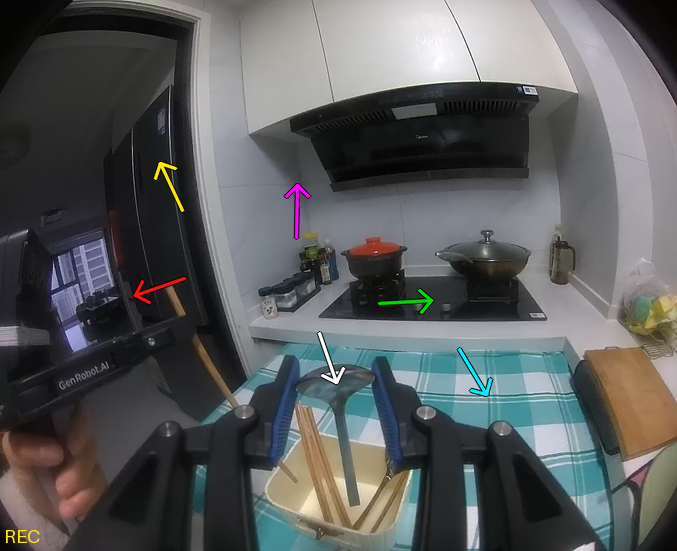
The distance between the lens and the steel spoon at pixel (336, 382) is 0.115m.
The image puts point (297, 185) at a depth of 1.215m.
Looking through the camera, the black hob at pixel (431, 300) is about 0.867m away.
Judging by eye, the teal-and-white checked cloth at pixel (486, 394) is 0.471m from the camera.
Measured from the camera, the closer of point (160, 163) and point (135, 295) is point (160, 163).
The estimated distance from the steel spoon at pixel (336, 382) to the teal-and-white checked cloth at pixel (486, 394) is 0.523m.
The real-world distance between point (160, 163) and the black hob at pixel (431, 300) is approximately 1.183m.
